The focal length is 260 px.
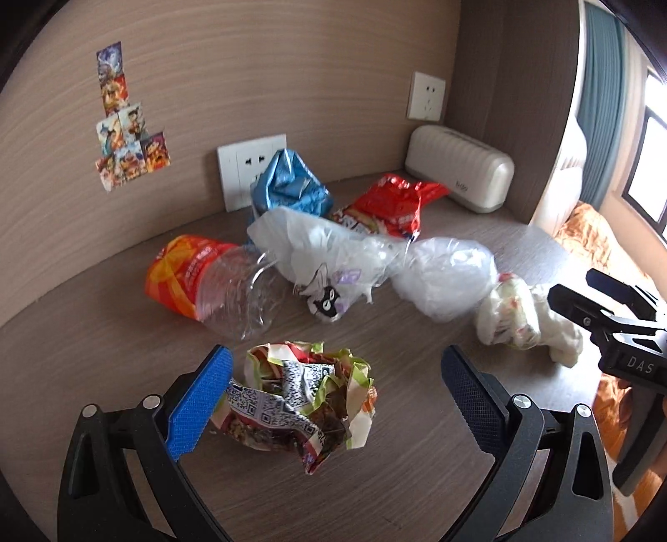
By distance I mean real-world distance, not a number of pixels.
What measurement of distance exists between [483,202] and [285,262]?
29.5cm

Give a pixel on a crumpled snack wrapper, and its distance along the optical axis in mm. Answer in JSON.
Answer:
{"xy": [300, 392], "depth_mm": 103}

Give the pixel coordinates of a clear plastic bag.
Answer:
(446, 275)

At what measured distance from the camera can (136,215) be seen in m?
0.224

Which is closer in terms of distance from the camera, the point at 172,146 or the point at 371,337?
the point at 371,337

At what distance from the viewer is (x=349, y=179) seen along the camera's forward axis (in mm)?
372

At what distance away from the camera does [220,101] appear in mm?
202

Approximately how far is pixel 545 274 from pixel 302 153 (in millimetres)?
359

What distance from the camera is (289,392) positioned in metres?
0.102

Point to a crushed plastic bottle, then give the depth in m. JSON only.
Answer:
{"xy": [209, 279], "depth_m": 0.159}

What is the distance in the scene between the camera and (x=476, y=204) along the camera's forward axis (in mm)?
319

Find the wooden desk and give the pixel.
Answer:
(104, 334)

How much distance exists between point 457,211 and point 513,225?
4.13 inches

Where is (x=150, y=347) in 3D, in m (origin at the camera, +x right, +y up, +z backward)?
(-0.143, -0.053, -0.158)

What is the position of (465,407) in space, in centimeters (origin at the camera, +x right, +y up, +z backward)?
(5.0, -4.9, -8.0)

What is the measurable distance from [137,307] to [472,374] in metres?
0.251

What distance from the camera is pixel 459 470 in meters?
0.112

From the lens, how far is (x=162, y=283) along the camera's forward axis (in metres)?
0.160

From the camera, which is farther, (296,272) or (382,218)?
(382,218)

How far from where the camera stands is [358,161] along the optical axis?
361mm

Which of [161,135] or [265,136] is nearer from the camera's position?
[161,135]
